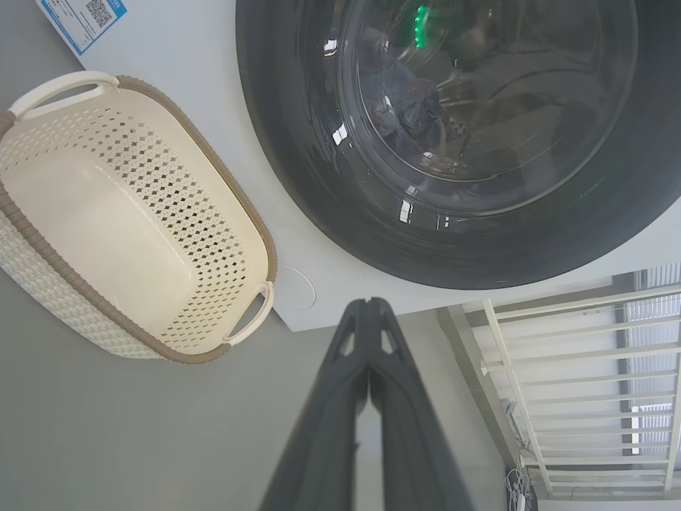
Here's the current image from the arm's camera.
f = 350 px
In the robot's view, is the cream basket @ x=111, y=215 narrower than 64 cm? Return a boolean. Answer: True
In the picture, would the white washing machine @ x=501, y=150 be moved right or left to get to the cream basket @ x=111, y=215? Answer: left
